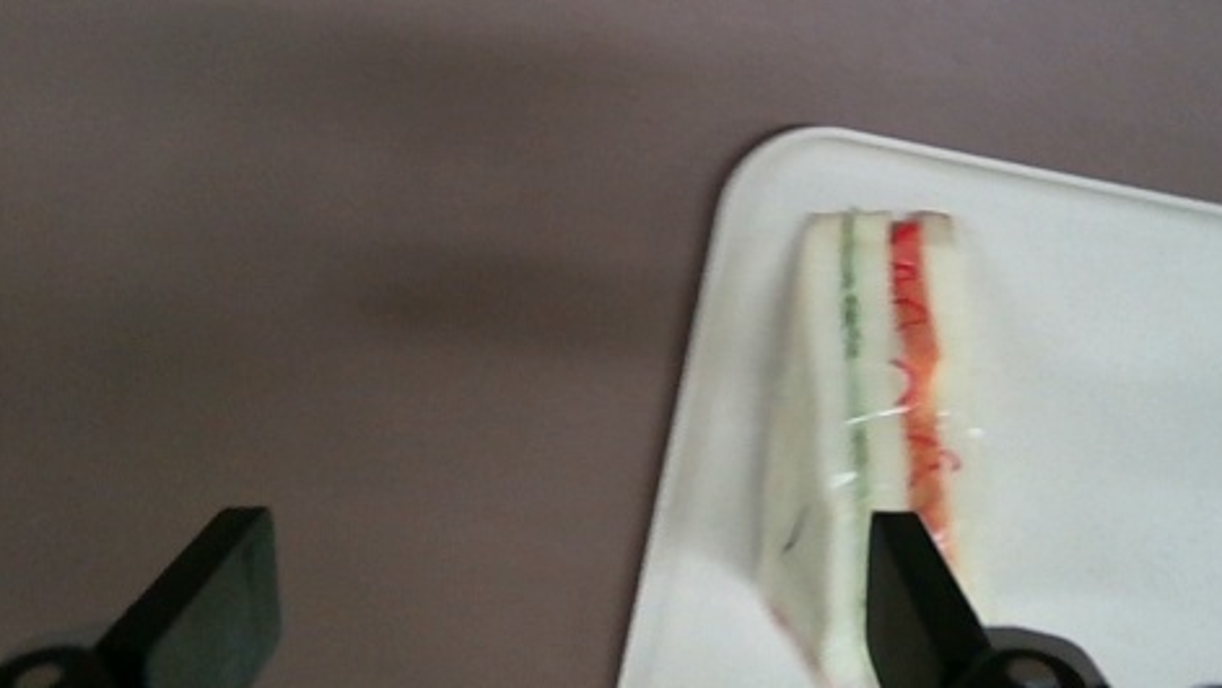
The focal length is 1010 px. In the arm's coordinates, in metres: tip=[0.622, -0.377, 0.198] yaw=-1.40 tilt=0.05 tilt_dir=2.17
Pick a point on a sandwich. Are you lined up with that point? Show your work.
Sandwich: at (880, 424)
Going straight down, the gripper lands at: (641, 253)
Gap right in the image ≈ 0.073 m
Gap up in the image ≈ -0.038 m
Image right, in the arm's axes = (cos(yaw), sin(yaw)) = (cos(-1.40), sin(-1.40)) = (0.170, -0.985)
Image up, in the arm's axes = (-sin(yaw), cos(yaw)) = (0.985, 0.170)
Move = gap right · image right + gap up · image up = 0.073 · (0.170, -0.985) + (-0.038) · (0.985, 0.170) = (-0.025, -0.078) m
Target = tip + move = (0.622, -0.377) + (-0.025, -0.078) = (0.597, -0.455) m
Distance to move = √((-0.025)² + (-0.078)²) = 0.082 m
Lined up (within 0.02 m)? 0.082 ≥ 0.02, so no
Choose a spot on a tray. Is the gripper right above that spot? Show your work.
Tray: at (1194, 453)
Going straight down, the gripper lands at: (641, 253)
Gap right in the image ≈ 0.195 m
Gap up in the image ≈ -0.073 m
Image right, in the arm's axes = (cos(yaw), sin(yaw)) = (cos(-1.40), sin(-1.40)) = (0.170, -0.985)
Image up, in the arm's axes = (-sin(yaw), cos(yaw)) = (0.985, 0.170)
Move = gap right · image right + gap up · image up = 0.195 · (0.170, -0.985) + (-0.073) · (0.985, 0.170) = (-0.039, -0.204) m
Target = tip + move = (0.622, -0.377) + (-0.039, -0.204) = (0.583, -0.581) m
Distance to move = √((-0.039)² + (-0.204)²) = 0.208 m
Lined up (within 0.02 m)? 0.208 ≥ 0.02, so no
